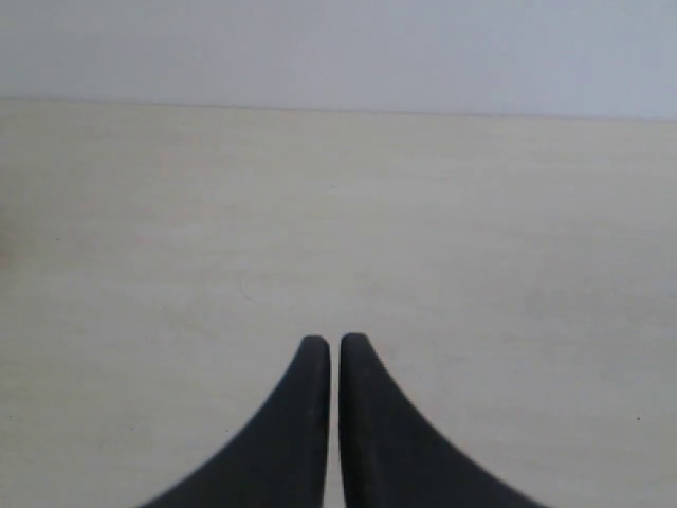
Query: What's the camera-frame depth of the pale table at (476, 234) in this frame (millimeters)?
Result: 454 mm.
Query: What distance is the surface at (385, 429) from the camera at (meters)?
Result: 0.078 m.
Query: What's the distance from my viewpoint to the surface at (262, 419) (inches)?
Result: 3.2 in.
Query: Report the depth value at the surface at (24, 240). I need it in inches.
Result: 17.8 in.
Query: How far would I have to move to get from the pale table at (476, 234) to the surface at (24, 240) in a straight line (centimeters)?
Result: 39.0 cm.
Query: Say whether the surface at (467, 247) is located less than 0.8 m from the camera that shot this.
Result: Yes.
